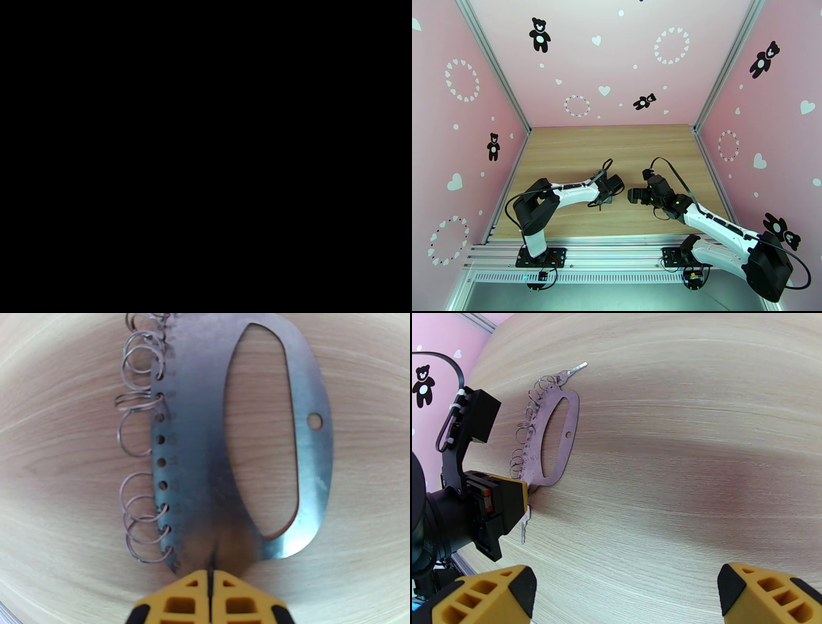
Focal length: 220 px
(1) What depth does the camera see pixel (711, 454) at? [cm] Tell me briefly.
Solution: Maybe 17.1 cm.
(2) Depth estimate for pixel (635, 508), please. [cm] Tell me briefly.
Solution: It's roughly 18.9 cm from the lens.
(3) What's the distance to pixel (638, 353) from the camera position? [cm] Tell me briefly.
Solution: Approximately 22.2 cm.
(4) Pixel (620, 373) or pixel (671, 460), farther from camera? Tell me briefly.
Solution: It's pixel (620, 373).
(5) Find the distance between pixel (556, 571) and the camera. [cm] Tell me briefly.
Solution: 21.2 cm from the camera.
(6) Distance from camera to pixel (688, 401): does it exceed 10 cm? Write 1 for yes and 0 for no.
Solution: 1
